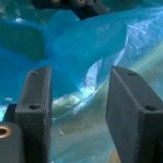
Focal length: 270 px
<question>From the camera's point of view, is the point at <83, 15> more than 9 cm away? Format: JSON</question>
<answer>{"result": true}</answer>
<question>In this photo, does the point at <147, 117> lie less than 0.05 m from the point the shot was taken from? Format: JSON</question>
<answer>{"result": false}</answer>
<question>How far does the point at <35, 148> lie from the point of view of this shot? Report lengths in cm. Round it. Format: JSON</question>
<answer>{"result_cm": 7}</answer>
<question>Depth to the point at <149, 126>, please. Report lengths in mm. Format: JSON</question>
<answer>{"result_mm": 75}</answer>
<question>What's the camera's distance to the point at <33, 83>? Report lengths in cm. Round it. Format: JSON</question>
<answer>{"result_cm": 9}</answer>
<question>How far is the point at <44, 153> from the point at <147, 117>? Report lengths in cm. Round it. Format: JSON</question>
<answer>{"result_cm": 3}</answer>
